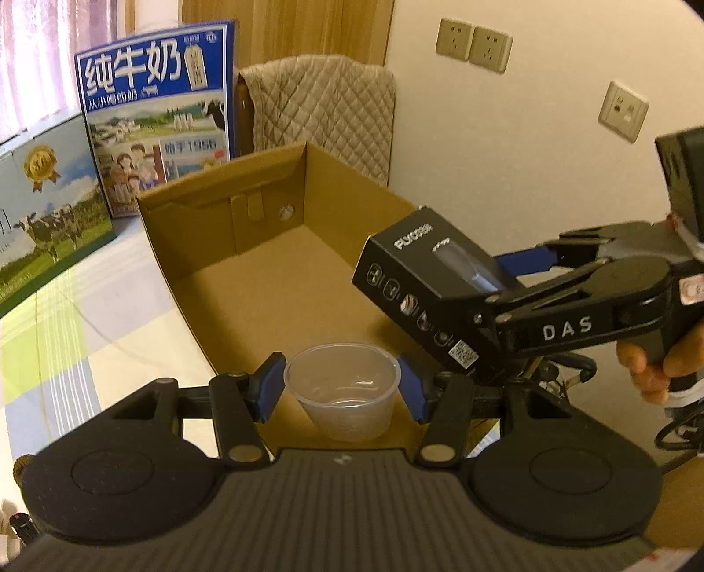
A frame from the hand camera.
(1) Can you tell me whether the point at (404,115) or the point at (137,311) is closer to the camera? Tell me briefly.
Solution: The nearer one is the point at (137,311).
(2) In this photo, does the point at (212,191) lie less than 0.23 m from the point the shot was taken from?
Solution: No.
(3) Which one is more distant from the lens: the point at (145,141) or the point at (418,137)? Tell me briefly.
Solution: The point at (418,137) is further away.
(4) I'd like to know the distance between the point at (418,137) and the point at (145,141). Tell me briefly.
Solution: Looks like 0.615 m.
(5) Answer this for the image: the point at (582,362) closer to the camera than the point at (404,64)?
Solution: Yes.
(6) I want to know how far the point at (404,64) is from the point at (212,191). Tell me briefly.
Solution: Best guess: 0.611 m.
